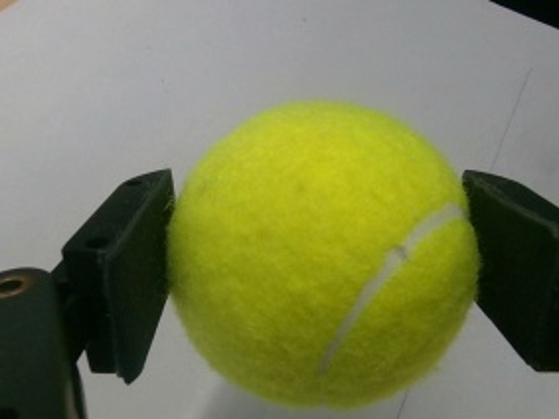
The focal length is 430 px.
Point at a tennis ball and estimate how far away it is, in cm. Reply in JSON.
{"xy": [324, 248], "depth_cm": 7.8}
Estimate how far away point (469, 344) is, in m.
0.191
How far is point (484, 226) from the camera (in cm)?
9.9
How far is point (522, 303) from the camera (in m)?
0.087
